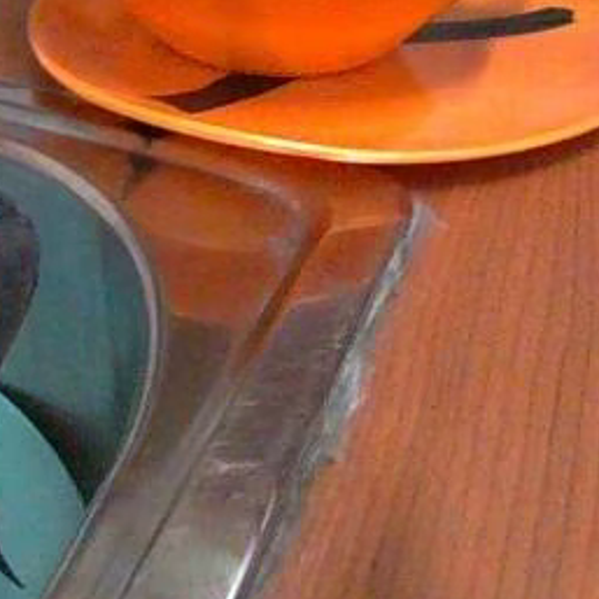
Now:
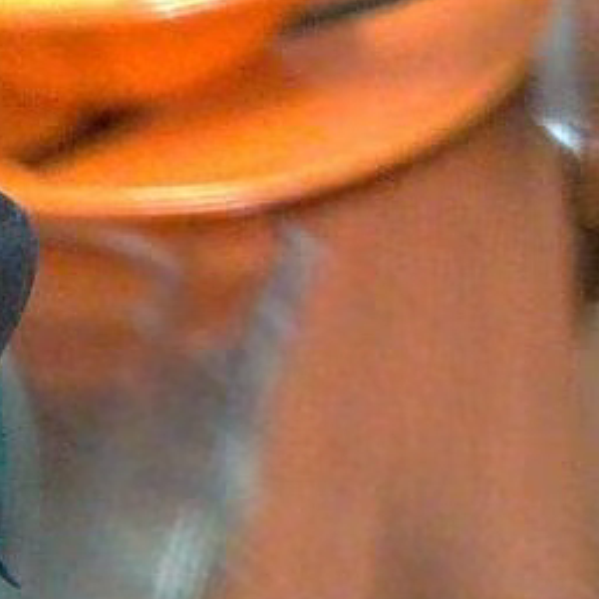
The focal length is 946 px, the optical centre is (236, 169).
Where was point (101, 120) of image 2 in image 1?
[241, 78]
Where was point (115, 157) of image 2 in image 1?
[255, 110]
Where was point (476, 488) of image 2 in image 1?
[565, 438]
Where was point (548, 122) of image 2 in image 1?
out of view
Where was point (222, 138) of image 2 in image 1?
[355, 113]
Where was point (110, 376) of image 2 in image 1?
[237, 287]
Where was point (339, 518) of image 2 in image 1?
[435, 439]
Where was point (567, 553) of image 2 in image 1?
out of view
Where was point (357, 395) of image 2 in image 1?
[461, 344]
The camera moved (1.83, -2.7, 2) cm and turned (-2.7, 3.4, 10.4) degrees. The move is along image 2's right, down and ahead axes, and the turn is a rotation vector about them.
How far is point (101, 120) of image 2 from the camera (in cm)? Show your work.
Same point in image 1: (241, 78)
Lens distortion: small
Corrected for the turn = (241, 78) rotated by (2.7, -3.4, -10.4) degrees = (164, 38)
Shift in y = 38 - 120 = -82 px
Pixels from centre = 38 - 169 = -131 px
Depth = (focal length * move down - pixels from centre * move ahead) / shift = (946 * (-2.7) - (-131) * 2) / (-82) = (-2554.2 - (-262)) / (-82) = -2292.2 / (-82) = 28.0 cm
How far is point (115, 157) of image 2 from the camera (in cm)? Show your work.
Same point in image 1: (255, 110)
Lens distortion: small
Corrected for the turn = (255, 110) rotated by (2.7, -3.4, -10.4) degrees = (184, 68)
Shift in y = 68 - 157 = -89 px
Pixels from centre = 68 - 169 = -101 px
Depth = (focal length * move down - pixels from centre * move ahead) / shift = (946 * (-2.7) - (-101) * 2) / (-89) = (-2554.2 - (-202)) / (-89) = -2352.2 / (-89) = 26.4 cm
